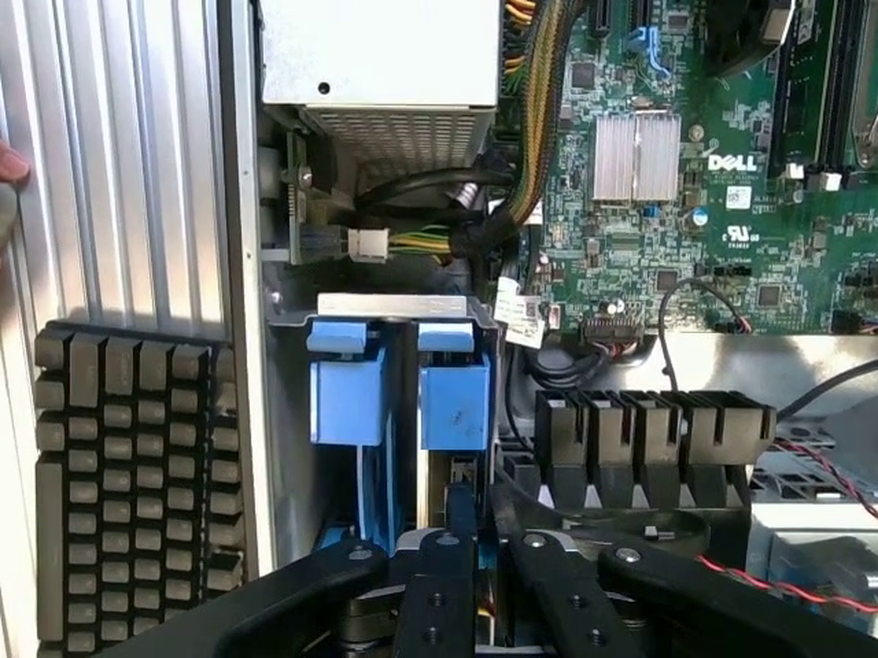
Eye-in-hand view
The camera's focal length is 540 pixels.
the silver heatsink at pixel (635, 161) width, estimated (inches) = 1.7
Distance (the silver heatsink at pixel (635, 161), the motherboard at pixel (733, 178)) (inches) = 2.3
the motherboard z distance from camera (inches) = 11.4
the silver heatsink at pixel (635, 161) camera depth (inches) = 11.0
